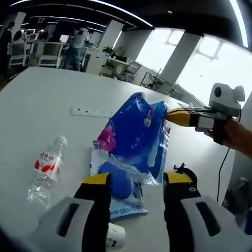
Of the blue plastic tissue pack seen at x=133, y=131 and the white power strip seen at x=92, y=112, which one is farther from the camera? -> The white power strip
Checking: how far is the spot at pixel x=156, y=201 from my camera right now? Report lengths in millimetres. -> 232 mm
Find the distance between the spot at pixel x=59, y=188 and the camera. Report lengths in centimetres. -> 17.6 cm
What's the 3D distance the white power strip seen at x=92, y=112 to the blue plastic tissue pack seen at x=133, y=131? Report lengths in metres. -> 0.310 m
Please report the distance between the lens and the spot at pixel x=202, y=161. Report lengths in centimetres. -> 46.2 cm
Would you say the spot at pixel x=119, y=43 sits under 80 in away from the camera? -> No
